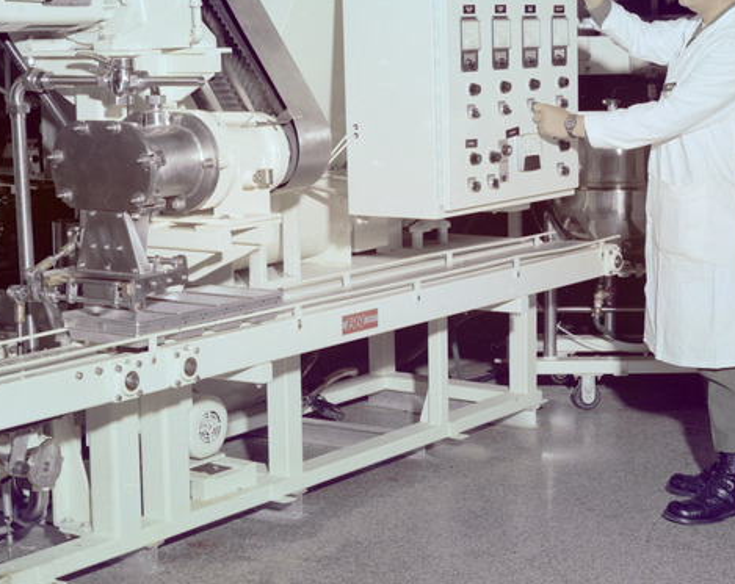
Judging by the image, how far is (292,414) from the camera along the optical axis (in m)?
3.76

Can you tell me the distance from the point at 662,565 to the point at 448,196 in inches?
40.4

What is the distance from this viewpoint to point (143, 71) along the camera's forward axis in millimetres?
3354

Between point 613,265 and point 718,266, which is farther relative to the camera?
point 613,265

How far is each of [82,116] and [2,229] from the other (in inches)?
57.9

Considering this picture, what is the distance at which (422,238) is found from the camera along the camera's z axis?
460cm

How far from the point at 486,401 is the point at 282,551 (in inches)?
44.9

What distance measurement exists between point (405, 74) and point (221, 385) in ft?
3.99

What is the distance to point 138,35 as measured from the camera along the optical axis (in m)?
3.26

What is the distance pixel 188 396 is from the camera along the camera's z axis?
354cm

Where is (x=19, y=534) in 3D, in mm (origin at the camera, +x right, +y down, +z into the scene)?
(-806, 562, 3449)

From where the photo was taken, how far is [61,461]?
3304mm

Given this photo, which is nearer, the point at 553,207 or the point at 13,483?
the point at 13,483

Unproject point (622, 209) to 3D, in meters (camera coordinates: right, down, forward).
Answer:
(0.82, -0.27, 4.64)

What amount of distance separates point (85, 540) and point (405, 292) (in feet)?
3.41

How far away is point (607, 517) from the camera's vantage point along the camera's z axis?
3699 mm

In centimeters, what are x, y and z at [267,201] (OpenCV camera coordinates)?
(-24, -22, 354)

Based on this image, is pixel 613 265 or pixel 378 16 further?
pixel 613 265

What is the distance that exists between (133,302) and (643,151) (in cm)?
201

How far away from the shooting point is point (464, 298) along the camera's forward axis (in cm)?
396

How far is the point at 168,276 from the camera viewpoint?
130 inches
